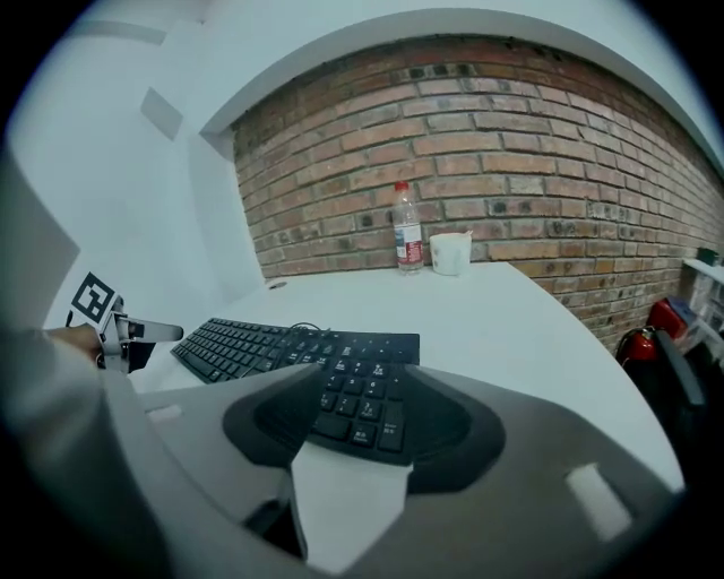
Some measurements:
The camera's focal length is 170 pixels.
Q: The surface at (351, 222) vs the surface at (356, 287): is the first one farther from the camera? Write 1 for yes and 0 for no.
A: 1
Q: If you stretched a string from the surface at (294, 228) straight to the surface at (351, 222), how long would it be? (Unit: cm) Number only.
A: 21
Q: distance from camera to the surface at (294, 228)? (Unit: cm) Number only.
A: 56
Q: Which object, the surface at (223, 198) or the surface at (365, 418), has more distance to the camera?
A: surface at (223, 198)
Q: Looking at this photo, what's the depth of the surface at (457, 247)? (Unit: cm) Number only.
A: 34
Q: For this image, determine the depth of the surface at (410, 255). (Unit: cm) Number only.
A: 39
